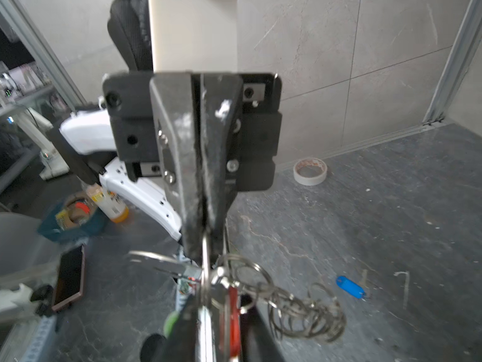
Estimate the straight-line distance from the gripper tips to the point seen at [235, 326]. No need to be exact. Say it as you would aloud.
Two centimetres

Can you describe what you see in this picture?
My dark gripper is in front of a tangle of shiny coiled metal, with a grey surface, a pale tiled wall, a roll of tape and a basket of items beyond.

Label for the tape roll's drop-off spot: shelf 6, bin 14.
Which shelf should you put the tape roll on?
Shelf 6.

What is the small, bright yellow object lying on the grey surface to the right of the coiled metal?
That small object is blue, not yellow.

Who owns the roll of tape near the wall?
I can't tell who owns the roll of tape from a photo.

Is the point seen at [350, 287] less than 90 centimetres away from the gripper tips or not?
Yes

